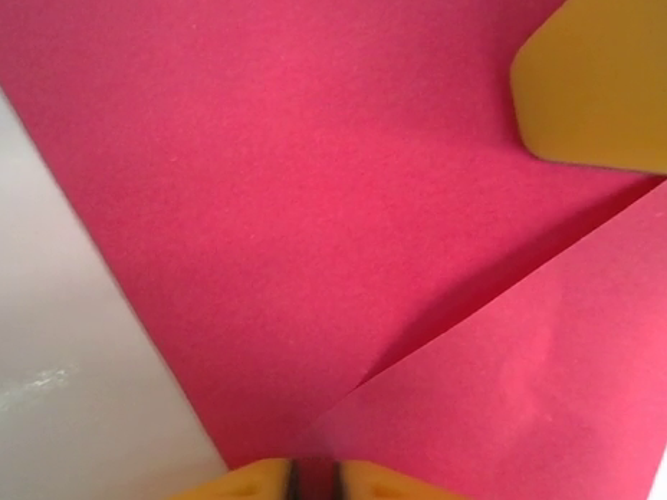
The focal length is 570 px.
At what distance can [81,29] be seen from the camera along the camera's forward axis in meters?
0.10

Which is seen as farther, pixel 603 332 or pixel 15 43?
pixel 603 332

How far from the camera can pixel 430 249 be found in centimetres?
11.1

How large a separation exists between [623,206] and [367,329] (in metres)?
0.06

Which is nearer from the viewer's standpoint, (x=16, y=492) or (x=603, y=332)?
(x=16, y=492)

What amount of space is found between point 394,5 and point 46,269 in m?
0.08

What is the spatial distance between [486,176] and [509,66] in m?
0.02

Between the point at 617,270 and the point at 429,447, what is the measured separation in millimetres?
55

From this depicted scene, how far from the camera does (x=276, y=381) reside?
99 mm

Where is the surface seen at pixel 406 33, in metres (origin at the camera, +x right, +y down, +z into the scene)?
(0.014, -0.042, 0.114)

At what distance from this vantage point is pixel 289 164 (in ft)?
0.34

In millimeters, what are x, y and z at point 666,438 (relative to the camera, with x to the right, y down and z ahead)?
(71, 40, 121)

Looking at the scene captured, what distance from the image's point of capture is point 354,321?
10.4cm

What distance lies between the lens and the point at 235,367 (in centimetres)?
9.7

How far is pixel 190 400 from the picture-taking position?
9.4cm

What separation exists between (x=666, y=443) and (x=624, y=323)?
0.091ft

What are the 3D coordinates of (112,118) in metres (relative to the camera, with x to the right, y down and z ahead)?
(-0.037, -0.022, 0.095)

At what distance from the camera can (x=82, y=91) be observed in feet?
0.31

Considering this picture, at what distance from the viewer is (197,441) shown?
0.09 m

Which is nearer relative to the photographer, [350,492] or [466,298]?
[350,492]

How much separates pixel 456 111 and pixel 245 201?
1.84 inches
